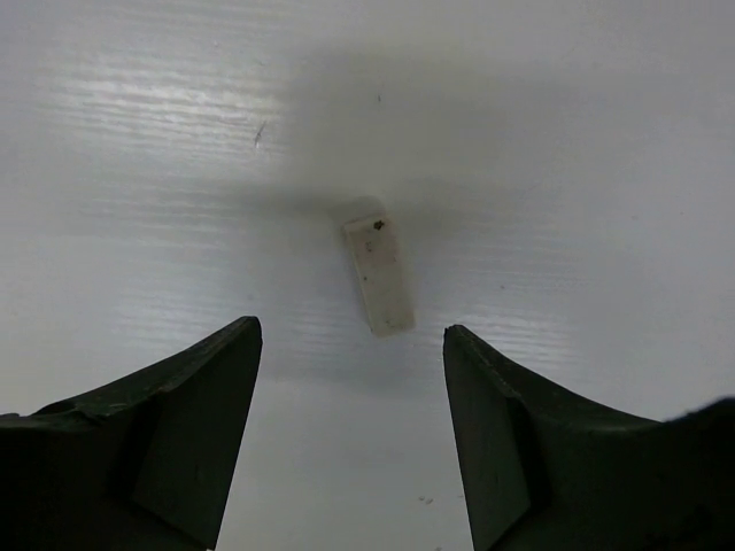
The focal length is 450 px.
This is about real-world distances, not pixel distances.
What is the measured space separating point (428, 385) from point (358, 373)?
3.7 centimetres

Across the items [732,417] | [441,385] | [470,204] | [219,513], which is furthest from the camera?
[441,385]

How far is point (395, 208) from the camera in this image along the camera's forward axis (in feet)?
0.645

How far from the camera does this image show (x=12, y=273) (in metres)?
0.188

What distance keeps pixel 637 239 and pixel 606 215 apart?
22mm

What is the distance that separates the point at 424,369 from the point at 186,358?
0.141 metres

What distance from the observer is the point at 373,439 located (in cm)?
23.5

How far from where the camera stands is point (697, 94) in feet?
0.639

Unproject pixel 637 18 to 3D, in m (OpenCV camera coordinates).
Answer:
(0.110, -0.106, 0.182)

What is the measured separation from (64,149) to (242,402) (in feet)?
0.415

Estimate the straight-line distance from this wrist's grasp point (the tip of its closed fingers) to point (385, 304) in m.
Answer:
0.057

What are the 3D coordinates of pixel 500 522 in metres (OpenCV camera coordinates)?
(0.025, 0.046, 0.085)

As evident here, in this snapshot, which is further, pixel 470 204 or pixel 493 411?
pixel 470 204

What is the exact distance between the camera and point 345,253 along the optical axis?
0.201m

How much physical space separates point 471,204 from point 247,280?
0.343 feet

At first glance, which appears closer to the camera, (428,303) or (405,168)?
(405,168)

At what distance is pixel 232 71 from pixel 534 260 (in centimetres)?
15.4

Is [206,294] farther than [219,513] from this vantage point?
Yes

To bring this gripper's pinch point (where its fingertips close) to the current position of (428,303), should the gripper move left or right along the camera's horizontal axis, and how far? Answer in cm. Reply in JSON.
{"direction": "right", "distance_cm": 3.5}

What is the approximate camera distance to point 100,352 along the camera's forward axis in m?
0.203

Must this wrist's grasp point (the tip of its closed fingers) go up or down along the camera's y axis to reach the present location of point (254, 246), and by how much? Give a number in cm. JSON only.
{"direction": "up", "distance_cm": 3.1}

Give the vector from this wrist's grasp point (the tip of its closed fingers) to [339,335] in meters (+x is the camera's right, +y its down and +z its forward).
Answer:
(-0.007, 0.010, 0.064)

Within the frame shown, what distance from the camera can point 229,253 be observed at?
0.640 ft

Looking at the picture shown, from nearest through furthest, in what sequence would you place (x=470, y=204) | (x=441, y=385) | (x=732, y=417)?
1. (x=732, y=417)
2. (x=470, y=204)
3. (x=441, y=385)

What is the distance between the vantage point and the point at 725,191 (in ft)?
0.693

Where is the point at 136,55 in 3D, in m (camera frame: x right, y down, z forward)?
(-0.087, -0.084, 0.167)

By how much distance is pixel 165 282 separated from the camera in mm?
196
